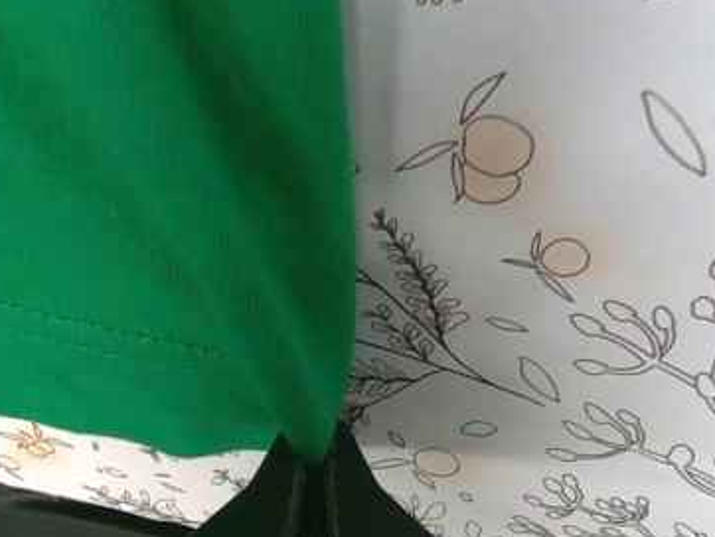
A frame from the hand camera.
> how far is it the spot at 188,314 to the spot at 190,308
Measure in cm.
0.2 centimeters
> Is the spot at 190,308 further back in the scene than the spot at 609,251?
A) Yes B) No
A)
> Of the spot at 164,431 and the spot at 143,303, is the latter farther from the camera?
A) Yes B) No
B)
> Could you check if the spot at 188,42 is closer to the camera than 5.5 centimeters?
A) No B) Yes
A)
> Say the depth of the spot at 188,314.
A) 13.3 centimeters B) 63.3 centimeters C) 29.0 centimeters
A)
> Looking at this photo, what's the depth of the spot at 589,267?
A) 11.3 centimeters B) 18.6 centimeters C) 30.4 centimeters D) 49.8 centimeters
A)
